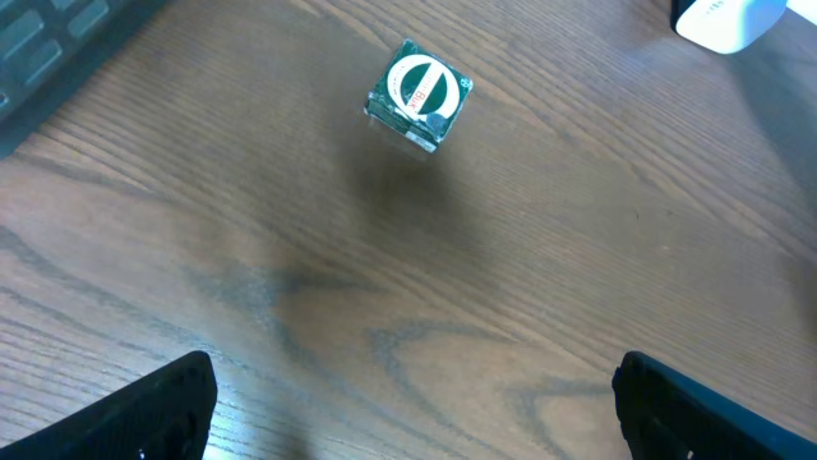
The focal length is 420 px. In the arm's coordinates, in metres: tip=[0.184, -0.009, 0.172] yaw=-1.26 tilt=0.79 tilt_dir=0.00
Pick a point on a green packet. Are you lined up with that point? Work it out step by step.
Green packet: at (418, 95)
Where the gripper would land, going straight down: (325, 360)
Error right in the image ≈ 0.052 m
Error up in the image ≈ 0.184 m
Image right, in the arm's axes = (cos(yaw), sin(yaw)) = (cos(-1.26), sin(-1.26)) = (0.306, -0.952)
Image up, in the arm's axes = (-sin(yaw), cos(yaw)) = (0.952, 0.306)
Move = error right × image right + error up × image up = 0.052 × (0.306, -0.952) + 0.184 × (0.952, 0.306) = (0.191, 0.007) m
Target = tip + move = (0.184, -0.009) + (0.191, 0.007) = (0.375, -0.002) m
Length of the move = √(0.191² + 0.007²) = 0.191 m
Lined up (within 0.02 m)? 0.191 ≥ 0.02, so no
